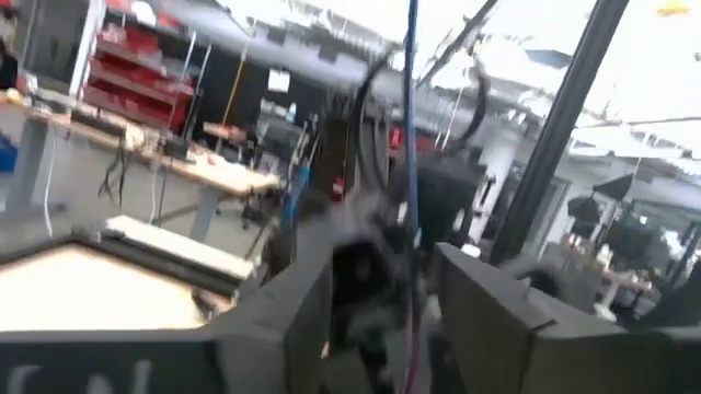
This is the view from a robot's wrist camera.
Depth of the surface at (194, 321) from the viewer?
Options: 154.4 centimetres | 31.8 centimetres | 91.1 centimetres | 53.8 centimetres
53.8 centimetres
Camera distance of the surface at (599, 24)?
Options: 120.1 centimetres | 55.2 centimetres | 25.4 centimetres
55.2 centimetres
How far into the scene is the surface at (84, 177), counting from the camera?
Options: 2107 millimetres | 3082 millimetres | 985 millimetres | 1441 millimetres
3082 millimetres
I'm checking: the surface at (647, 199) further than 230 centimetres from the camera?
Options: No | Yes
Yes
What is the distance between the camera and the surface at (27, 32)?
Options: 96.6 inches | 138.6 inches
138.6 inches
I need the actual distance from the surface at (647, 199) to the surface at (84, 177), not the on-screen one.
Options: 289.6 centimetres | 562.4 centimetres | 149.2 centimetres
562.4 centimetres
